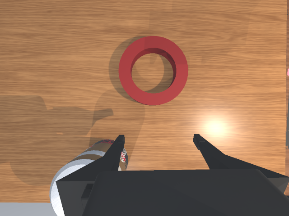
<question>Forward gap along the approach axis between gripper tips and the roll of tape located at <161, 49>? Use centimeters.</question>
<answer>Around 13.7 cm forward.</answer>
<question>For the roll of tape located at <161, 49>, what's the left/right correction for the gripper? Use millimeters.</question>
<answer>From here, 16 mm to the right.</answer>
